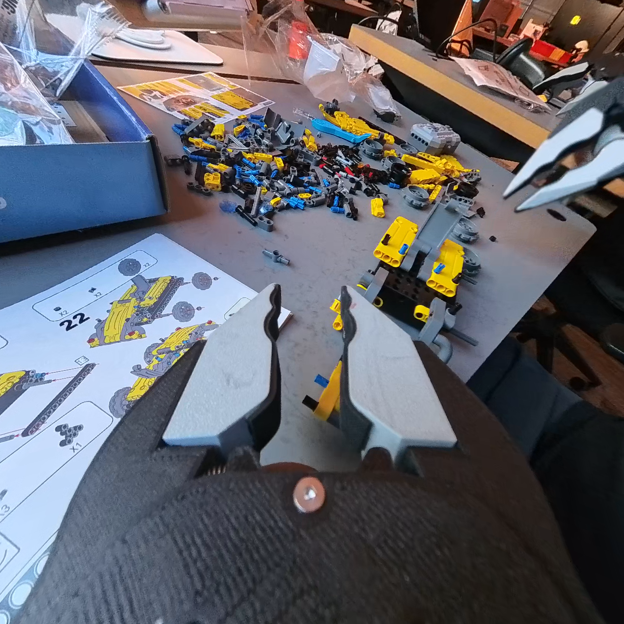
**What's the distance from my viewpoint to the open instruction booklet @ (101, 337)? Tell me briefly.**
The camera is 15.0 cm from the open instruction booklet @ (101, 337).

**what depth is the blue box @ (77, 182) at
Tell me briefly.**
16.0 cm, roughly.

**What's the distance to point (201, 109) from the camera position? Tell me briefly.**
I'd estimate 35.7 cm.

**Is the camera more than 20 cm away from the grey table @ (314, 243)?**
yep

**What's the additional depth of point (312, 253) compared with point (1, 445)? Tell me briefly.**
Around 13.5 cm deeper.

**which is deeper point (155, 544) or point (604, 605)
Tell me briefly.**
point (604, 605)

